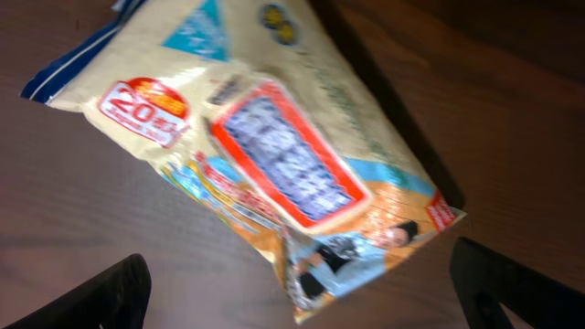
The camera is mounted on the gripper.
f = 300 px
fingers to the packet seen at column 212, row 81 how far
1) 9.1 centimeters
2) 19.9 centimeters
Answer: 1
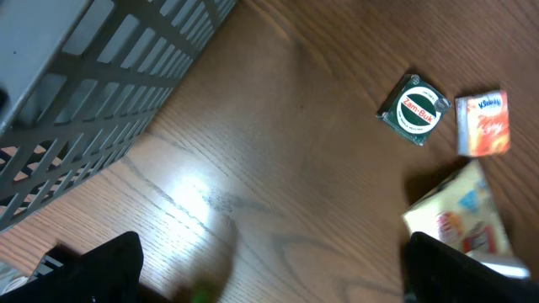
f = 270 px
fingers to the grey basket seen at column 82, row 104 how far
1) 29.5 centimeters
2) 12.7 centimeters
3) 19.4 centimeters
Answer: 2
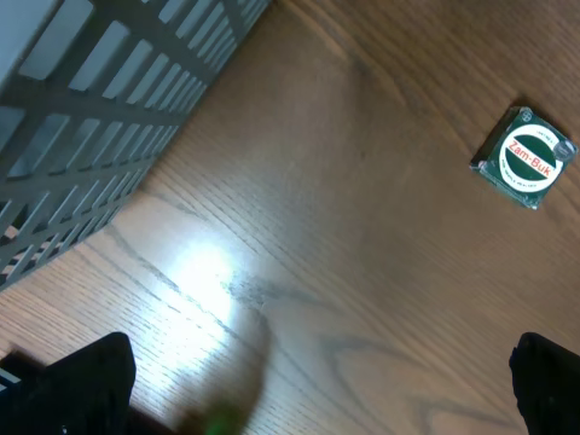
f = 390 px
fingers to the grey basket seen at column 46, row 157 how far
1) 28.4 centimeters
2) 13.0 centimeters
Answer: 2
